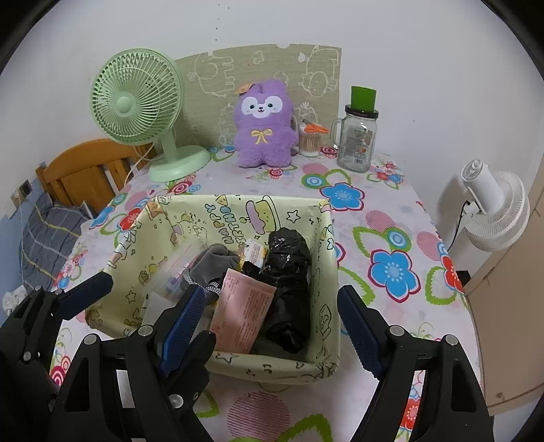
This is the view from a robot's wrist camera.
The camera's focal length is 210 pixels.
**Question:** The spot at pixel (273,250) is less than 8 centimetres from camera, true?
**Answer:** No

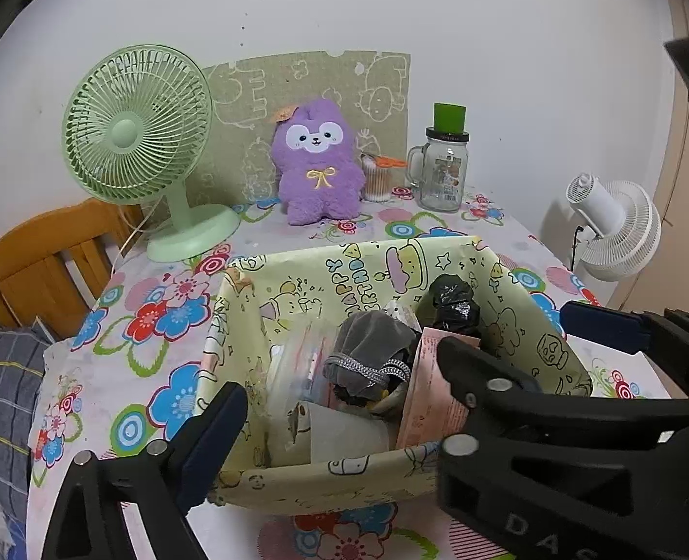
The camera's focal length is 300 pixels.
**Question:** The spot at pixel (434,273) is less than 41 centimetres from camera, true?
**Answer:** Yes

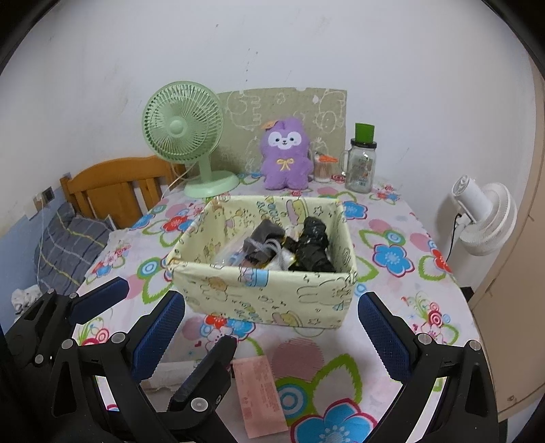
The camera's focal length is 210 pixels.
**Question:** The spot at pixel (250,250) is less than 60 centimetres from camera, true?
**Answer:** Yes

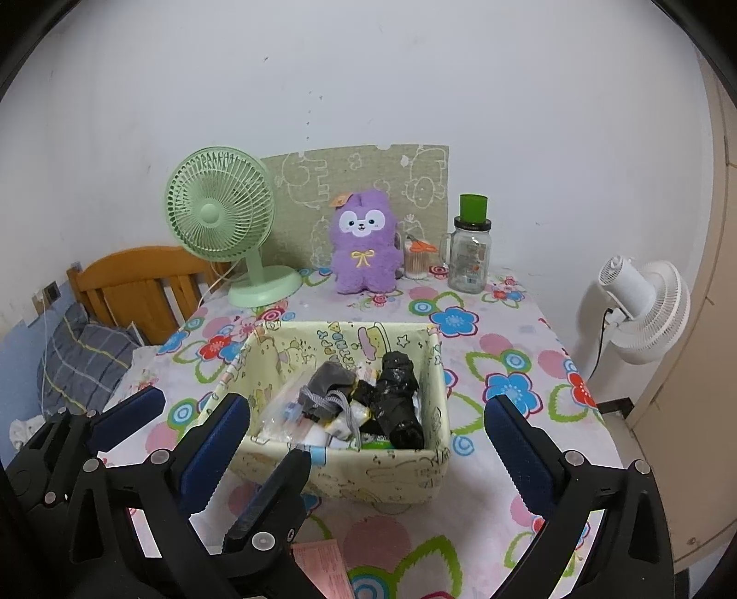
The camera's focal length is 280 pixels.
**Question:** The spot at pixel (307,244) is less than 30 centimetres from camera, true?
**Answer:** No

